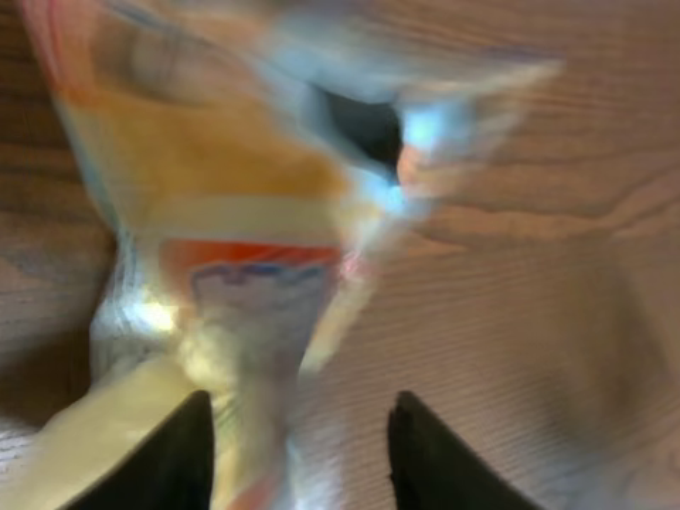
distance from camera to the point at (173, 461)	6 cm.
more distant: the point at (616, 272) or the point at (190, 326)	The point at (616, 272).
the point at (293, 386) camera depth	21 cm.
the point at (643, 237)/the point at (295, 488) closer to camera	The point at (295, 488).
